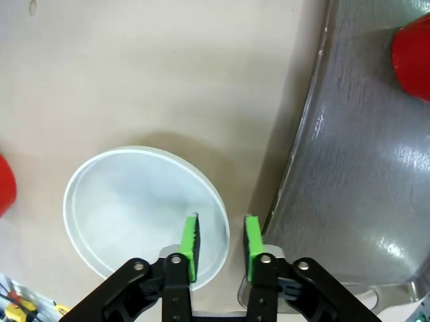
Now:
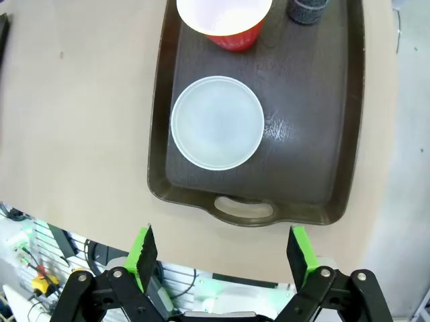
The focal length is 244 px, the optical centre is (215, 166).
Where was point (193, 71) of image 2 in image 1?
[353, 112]
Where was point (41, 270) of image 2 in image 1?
[13, 299]
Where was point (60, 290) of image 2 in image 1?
[38, 315]
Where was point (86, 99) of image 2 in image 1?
[87, 116]
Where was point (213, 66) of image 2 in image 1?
[382, 112]
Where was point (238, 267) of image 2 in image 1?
out of view
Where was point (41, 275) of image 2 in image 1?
[15, 304]
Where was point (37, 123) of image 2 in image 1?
out of view
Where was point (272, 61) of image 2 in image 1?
out of view
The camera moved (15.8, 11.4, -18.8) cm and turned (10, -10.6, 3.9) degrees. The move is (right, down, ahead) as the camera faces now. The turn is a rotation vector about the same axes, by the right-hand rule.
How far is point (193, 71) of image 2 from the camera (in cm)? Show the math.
In image 1: (353, 112)
Lens distortion: too large to triangulate
Depth ~ 33.0 cm
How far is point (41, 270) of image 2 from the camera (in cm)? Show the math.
In image 1: (13, 299)
Lens distortion: too large to triangulate
Depth ~ 63.3 cm
